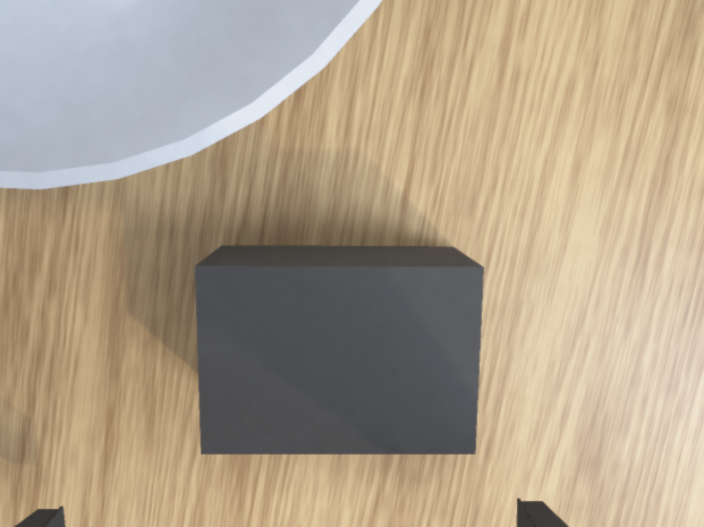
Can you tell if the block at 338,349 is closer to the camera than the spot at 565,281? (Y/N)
Y
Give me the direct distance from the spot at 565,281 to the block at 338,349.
6.7 centimeters
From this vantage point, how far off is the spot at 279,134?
15.6 centimeters
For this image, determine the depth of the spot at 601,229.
16.3 centimeters
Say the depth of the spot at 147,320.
16.2 centimeters
